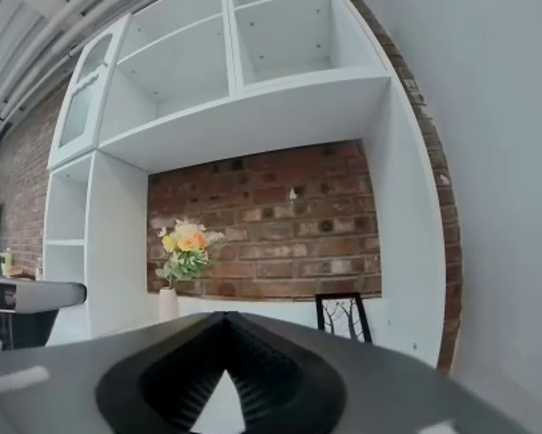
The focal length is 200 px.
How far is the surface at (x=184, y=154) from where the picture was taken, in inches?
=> 20.1
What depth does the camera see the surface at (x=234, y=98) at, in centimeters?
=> 33.3
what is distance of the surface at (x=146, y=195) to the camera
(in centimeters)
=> 57.9
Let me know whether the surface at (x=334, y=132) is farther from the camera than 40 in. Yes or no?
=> No
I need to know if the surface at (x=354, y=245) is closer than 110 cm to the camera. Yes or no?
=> Yes
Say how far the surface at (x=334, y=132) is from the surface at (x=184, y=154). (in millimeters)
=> 406
